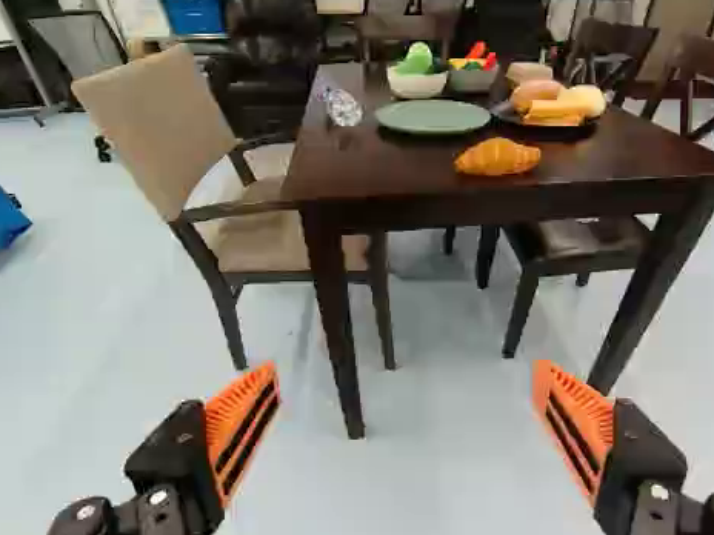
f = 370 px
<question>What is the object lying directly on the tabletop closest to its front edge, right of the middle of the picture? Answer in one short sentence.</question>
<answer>It is a croissant, probably a toy one.</answer>
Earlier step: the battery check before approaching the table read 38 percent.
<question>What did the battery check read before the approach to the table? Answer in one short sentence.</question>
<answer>The battery check read 38 percent.</answer>
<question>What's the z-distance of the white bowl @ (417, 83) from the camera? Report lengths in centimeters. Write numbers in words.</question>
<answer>ninety-six centimetres</answer>
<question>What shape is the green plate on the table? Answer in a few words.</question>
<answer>Round and flat</answer>
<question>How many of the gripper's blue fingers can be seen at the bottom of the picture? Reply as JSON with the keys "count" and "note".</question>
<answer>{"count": 2, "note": "The two visible fingers are orange, not blue."}</answer>
